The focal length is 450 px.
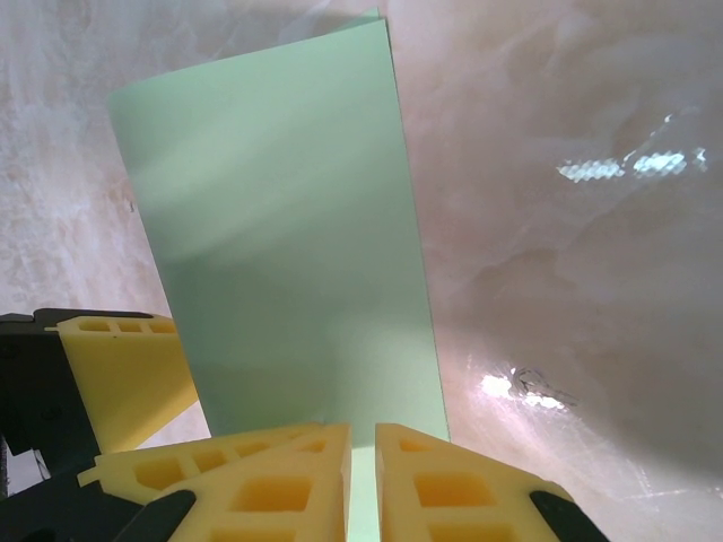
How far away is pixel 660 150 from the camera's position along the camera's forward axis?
0.237 ft

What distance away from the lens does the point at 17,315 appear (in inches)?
5.84

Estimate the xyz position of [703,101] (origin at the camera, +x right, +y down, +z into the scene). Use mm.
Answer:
(52, -27, 67)

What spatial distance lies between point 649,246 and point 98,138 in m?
0.226

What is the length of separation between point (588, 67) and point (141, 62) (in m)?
0.159

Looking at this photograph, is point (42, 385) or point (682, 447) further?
point (42, 385)

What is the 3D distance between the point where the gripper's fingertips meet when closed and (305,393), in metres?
0.032

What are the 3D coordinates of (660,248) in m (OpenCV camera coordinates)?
(0.051, -0.005, 0.076)

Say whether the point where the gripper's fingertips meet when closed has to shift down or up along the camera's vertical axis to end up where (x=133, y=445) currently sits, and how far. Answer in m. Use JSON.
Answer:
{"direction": "down", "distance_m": 0.023}

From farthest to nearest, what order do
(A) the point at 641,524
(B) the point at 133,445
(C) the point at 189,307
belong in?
(B) the point at 133,445, (C) the point at 189,307, (A) the point at 641,524

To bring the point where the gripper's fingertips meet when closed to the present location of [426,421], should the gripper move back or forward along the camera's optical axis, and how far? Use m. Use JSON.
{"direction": "forward", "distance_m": 0.024}

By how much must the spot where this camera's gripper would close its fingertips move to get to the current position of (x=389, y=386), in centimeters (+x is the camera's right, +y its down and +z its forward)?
(0.6, -0.6, 2.3)

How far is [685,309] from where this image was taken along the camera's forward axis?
76 mm

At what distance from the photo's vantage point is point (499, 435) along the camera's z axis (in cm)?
10.7

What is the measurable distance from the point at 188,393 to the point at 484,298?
0.113m

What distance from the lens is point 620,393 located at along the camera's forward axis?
8.6 cm

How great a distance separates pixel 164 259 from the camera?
0.119m

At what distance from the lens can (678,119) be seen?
0.228 ft

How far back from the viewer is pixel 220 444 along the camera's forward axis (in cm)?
10.0

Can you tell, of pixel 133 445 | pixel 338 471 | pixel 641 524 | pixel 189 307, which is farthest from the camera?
pixel 133 445

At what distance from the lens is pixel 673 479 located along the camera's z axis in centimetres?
8.4

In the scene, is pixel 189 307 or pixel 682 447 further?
pixel 189 307

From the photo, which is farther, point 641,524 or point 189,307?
point 189,307

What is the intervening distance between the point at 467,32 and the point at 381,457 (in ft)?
0.268

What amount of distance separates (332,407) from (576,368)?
6.2cm

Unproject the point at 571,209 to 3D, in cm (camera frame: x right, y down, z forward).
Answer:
(3.9, -1.3, 8.3)

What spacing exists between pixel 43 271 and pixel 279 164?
0.316m
